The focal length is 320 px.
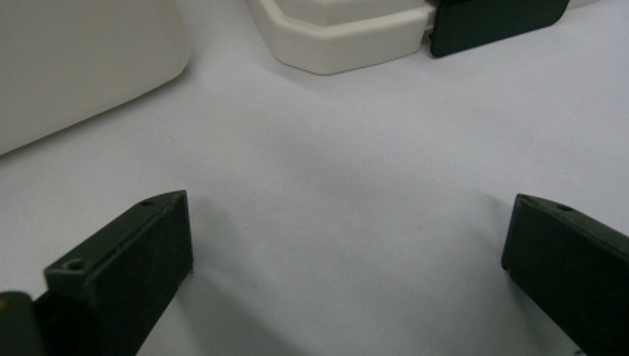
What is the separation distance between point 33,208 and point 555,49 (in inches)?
8.02

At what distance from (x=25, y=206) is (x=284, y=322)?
9.3cm

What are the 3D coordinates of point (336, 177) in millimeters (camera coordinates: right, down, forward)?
(8, -1, 108)

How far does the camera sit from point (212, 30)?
0.457 ft

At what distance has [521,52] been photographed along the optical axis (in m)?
0.131

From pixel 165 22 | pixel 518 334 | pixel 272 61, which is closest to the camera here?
pixel 518 334

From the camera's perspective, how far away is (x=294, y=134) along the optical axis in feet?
0.379

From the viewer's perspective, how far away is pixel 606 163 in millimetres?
109

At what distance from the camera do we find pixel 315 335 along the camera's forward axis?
8.7 cm

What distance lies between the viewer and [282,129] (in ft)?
0.382

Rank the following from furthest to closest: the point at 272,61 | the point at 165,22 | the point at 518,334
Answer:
the point at 272,61 > the point at 165,22 > the point at 518,334

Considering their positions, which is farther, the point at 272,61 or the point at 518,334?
the point at 272,61

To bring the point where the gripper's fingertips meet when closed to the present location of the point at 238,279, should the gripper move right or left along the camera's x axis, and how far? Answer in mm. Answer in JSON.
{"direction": "left", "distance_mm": 31}

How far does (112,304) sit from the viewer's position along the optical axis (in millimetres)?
55

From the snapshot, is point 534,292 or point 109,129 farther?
point 109,129

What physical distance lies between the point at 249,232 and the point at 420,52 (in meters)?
0.099

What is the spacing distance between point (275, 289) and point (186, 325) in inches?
1.01

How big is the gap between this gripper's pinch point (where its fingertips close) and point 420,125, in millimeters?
41

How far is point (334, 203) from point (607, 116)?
106mm

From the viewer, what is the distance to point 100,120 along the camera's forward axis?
4.70 inches

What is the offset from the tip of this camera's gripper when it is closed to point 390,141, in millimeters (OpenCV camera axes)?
(18, -21, 1)

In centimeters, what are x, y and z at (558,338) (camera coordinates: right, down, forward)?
(6.0, 3.9, 7.8)

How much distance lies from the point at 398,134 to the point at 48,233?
12.0 centimetres

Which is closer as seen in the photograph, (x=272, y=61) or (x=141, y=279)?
(x=141, y=279)

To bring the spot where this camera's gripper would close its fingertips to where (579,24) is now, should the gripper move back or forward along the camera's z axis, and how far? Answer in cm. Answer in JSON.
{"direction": "forward", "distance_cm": 2.6}

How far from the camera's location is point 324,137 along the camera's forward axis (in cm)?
11.5

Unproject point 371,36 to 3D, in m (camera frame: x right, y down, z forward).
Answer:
(0.021, -0.052, 0.117)
